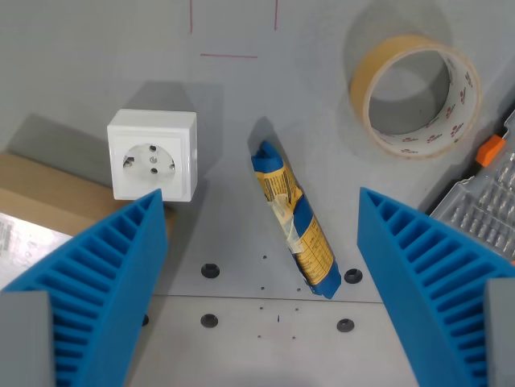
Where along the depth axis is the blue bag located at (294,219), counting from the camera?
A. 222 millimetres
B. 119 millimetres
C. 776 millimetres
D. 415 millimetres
D
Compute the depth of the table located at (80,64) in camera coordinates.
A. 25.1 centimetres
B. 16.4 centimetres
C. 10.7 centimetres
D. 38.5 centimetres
D
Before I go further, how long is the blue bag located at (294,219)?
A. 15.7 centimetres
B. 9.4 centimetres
A
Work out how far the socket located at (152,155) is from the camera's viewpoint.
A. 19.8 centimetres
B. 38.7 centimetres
B
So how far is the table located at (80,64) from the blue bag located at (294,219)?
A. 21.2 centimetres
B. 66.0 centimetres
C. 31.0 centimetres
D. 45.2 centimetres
A
